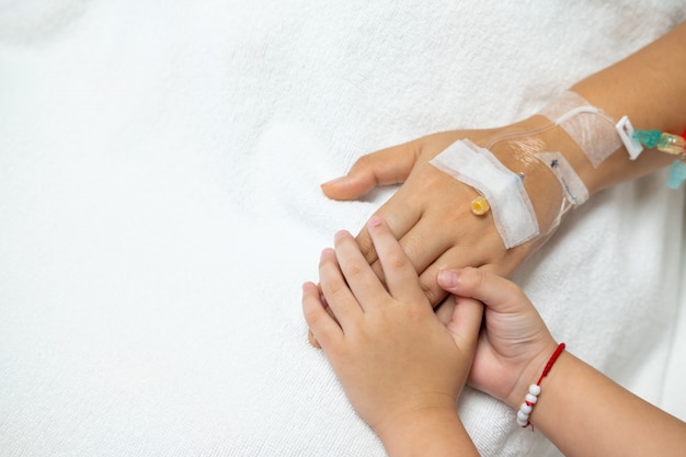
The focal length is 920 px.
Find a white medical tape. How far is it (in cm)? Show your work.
Position in the image: (492, 189)
Endpoints: (452, 145), (536, 236)
Size in pixels = √((536 − 452)² + (236 − 145)²) = 124 px
Physical size ≈ 7.4 cm
Depth = focal length × physical size / size in pixels = 920 × 7.4 / 124 = 54.9 cm
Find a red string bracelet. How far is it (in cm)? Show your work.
Position in the image: (536, 390)
Endpoints: (518, 424), (561, 343)
Size in pixels = √((561 − 518)² + (424 − 343)²) = 92 px
Physical size ≈ 5.2 cm
Depth = focal length × physical size / size in pixels = 920 × 5.2 / 92 = 52.0 cm
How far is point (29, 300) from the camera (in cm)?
51.5
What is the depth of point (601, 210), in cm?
60.5
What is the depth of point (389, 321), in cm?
50.0
